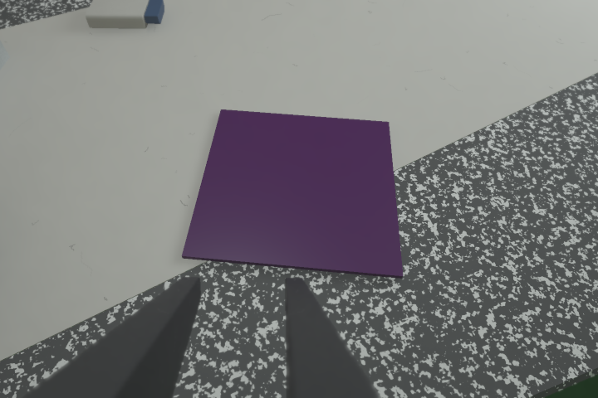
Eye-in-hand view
* **the tile seen at column 298, row 195 left or right of hand:** Right.
* **the tile seen at column 298, row 195 forward separation from the fingertips along the approach axis:** 91 millimetres.
* **TCP correction for the plug seen at column 124, row 13:** Left 99 millimetres; up 111 millimetres.
* **fingertip approach offset of the plug seen at column 124, row 13:** 203 millimetres.
* **the surface at column 580, row 271 L-R distance from jaws:** Right 147 millimetres.
* **gap fingertips the surface at column 461, row 238:** 124 millimetres.
* **the surface at column 463, row 94 side relative to gripper (left/right):** Right.
